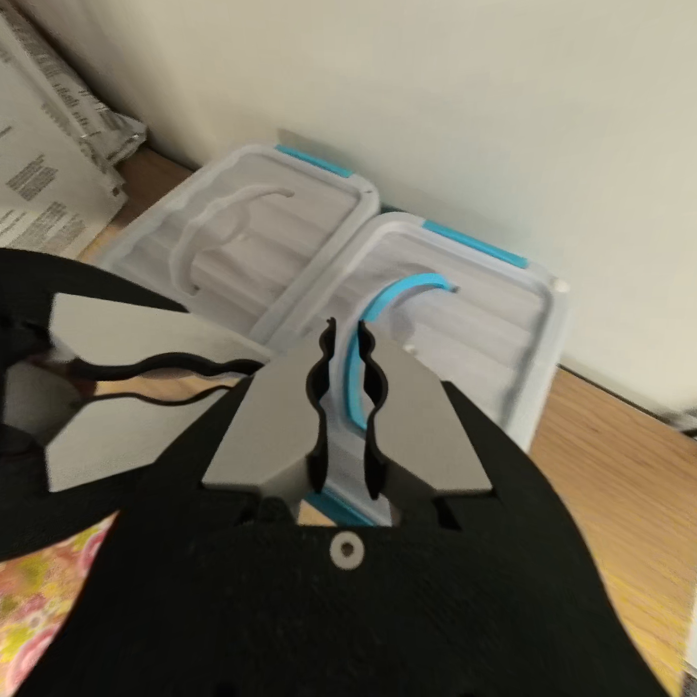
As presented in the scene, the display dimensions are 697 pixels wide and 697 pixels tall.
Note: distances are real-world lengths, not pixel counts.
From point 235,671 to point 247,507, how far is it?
0.082 feet

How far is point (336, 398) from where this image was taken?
167 millimetres

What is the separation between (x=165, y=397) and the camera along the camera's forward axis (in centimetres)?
26.9

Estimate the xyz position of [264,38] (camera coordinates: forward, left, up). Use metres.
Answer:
(0.223, 0.064, 0.237)

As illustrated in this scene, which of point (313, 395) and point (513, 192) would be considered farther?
point (513, 192)

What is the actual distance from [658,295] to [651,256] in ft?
0.107

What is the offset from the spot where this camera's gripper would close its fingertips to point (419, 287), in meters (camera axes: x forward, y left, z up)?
(0.044, -0.048, 0.027)

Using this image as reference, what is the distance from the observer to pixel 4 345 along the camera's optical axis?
8.5 cm

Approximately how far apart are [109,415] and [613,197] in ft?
0.885

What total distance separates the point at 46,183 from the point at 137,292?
0.338 m

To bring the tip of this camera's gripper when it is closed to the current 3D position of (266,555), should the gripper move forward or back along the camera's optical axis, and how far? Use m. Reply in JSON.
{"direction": "back", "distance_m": 0.104}

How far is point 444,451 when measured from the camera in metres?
0.071

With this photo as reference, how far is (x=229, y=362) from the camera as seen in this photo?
0.428 feet

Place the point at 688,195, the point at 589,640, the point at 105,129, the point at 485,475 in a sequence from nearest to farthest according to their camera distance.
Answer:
the point at 589,640, the point at 485,475, the point at 688,195, the point at 105,129

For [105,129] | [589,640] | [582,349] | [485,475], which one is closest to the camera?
[589,640]

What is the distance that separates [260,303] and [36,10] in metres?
0.534

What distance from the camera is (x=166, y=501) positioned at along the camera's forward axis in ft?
0.198

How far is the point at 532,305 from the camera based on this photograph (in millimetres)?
188

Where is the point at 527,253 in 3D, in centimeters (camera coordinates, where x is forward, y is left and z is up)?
(23.0, -14.0, 7.4)

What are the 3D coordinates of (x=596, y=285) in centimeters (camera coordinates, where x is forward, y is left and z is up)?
(21.5, -18.3, 4.7)

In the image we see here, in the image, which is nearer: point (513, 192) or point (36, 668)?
point (36, 668)

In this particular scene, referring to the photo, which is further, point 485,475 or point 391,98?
point 391,98

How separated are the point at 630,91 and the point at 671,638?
1.075ft

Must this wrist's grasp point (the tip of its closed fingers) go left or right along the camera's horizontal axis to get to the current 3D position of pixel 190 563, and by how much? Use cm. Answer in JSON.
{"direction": "left", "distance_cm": 2.6}

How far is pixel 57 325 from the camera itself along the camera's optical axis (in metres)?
0.095

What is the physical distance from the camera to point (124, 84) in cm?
37.3

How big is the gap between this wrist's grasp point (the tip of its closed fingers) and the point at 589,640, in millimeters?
129
